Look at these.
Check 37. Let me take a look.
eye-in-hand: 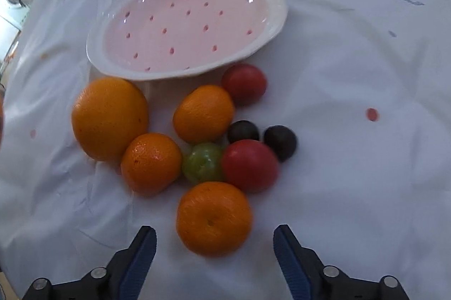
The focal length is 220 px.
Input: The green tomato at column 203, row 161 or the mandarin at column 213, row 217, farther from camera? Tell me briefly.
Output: Farther: the green tomato
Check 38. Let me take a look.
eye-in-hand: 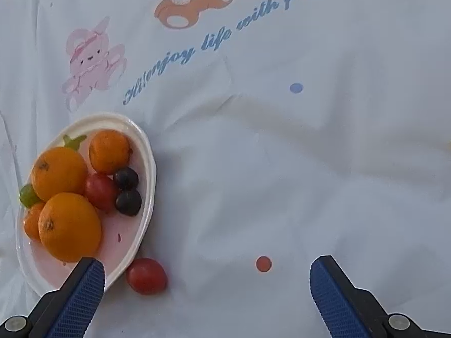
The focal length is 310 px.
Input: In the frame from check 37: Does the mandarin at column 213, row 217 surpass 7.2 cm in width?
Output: no
